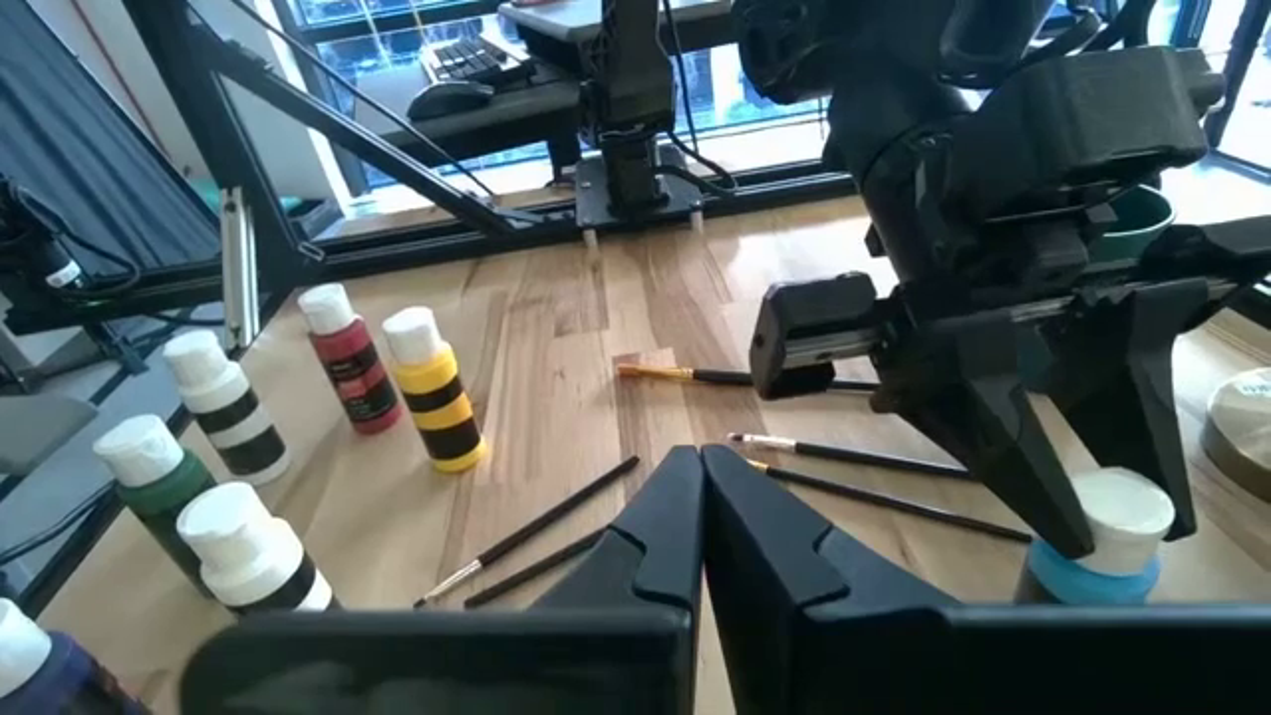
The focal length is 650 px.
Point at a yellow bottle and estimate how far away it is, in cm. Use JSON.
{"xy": [425, 366], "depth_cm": 34.8}
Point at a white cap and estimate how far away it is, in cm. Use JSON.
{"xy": [140, 449], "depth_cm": 28.5}
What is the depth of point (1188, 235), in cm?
21.5
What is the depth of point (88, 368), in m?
2.389
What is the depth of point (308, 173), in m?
3.314
